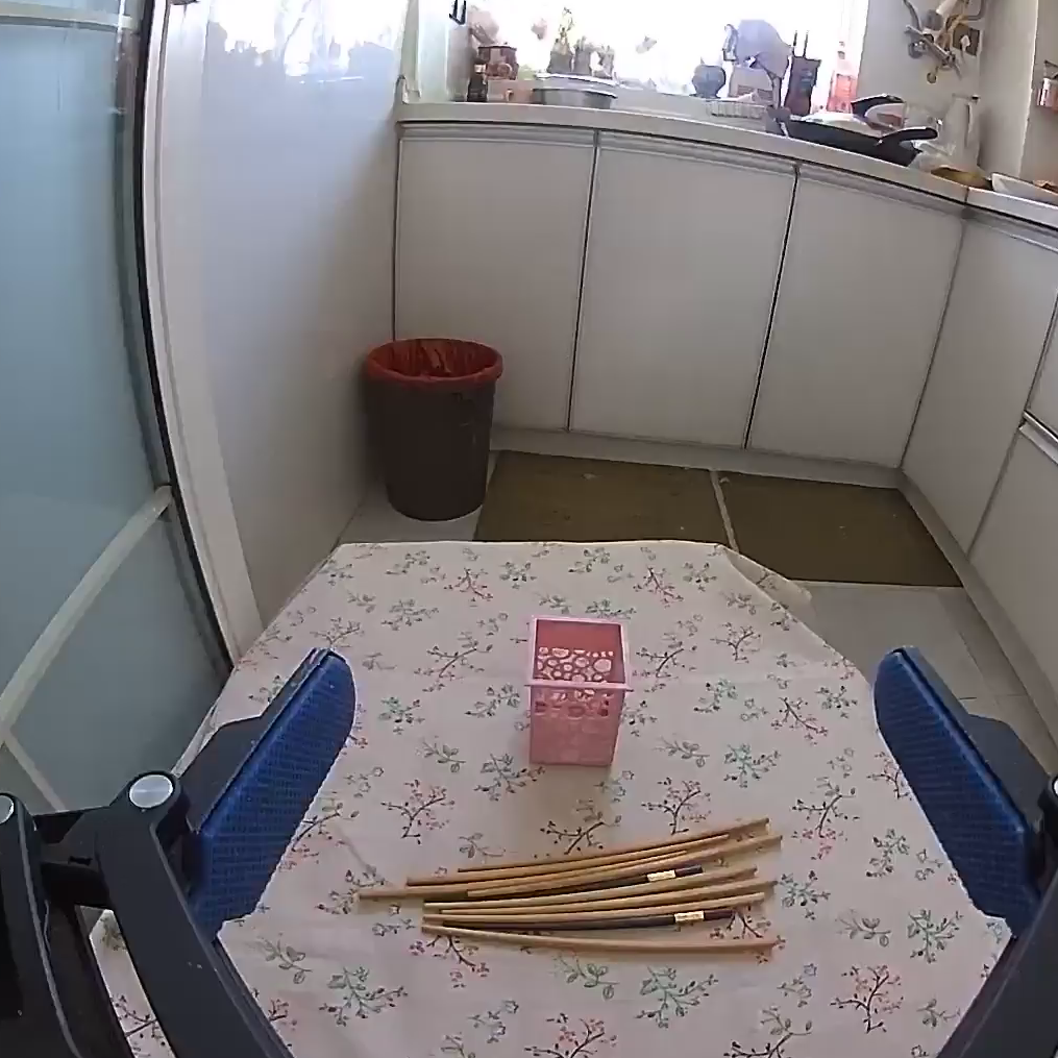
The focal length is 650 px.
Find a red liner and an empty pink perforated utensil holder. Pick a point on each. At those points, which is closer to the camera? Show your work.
Red liner: pixel (435, 360), depth ≈ 128.1 cm
Empty pink perforated utensil holder: pixel (575, 690), depth ≈ 44.3 cm
Comparison: 44.3 < 128.1
Closer: empty pink perforated utensil holder
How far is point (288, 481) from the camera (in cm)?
89.9
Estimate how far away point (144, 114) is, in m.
0.30
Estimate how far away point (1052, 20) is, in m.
1.09
